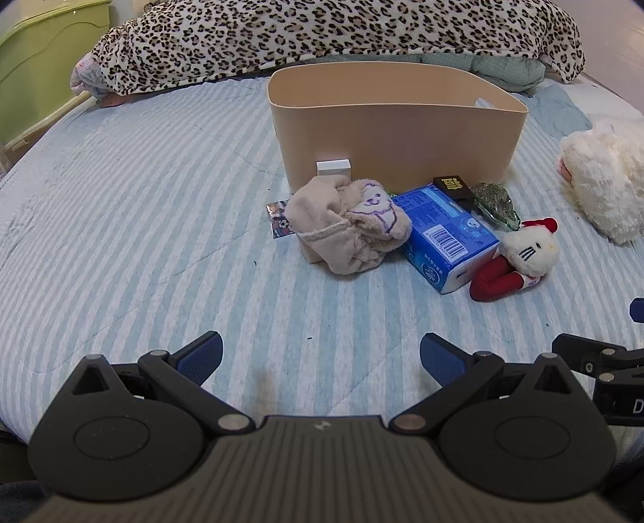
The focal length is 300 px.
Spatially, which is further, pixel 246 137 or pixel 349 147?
pixel 246 137

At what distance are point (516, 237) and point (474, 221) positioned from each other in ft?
0.139

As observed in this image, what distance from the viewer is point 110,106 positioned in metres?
0.673

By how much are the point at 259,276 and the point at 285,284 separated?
0.026 metres

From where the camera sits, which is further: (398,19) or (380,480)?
(398,19)

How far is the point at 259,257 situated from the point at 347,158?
0.412 feet

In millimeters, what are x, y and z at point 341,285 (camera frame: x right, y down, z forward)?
(15, 19, 248)

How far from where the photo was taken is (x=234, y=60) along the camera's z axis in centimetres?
60.2

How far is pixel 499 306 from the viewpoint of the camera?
225 mm

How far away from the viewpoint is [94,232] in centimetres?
30.4

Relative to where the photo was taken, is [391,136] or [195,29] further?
[195,29]

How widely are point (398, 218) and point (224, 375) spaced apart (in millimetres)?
178

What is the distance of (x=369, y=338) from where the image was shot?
216 mm

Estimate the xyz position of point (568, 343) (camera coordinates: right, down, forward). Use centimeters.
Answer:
(13.7, 4.6, 12.2)

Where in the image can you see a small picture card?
(278, 219)

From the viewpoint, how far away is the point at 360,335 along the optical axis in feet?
0.715

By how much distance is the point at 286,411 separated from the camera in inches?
7.21

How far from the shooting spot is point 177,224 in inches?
12.04
